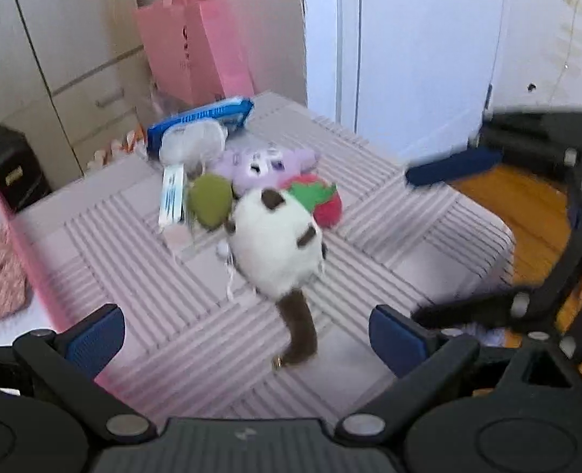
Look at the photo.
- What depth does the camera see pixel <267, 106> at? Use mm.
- 545 millimeters
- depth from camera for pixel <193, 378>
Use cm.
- 28.2 centimeters
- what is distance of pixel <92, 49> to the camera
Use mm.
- 963 millimeters
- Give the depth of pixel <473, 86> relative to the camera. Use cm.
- 125.3 centimeters
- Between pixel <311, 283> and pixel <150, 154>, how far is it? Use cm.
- 25.7 centimeters
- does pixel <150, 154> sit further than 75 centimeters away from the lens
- No
